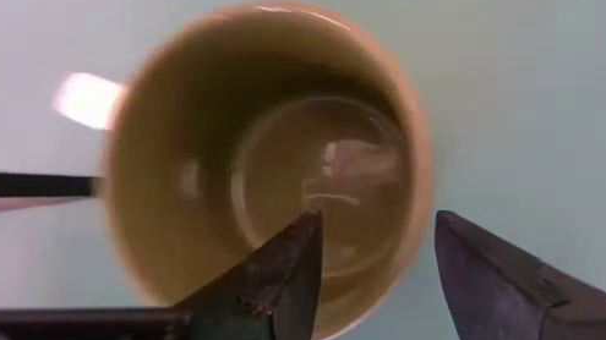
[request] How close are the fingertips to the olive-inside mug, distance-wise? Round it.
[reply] 3 inches.
